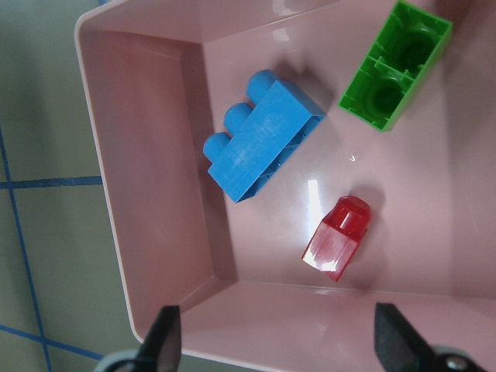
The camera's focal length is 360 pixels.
How far would my fingertips travel in a straight line to get to the green block near column 412, row 40? In mm, please. Reply in plain English.
The green block near column 412, row 40 sits 175 millimeters from the gripper's fingertips.
Measure the gap from the fingertips to the blue block near column 267, row 131. In mm, please. Reply in plain English.
From the fingertips, the distance to the blue block near column 267, row 131 comes to 145 millimeters.
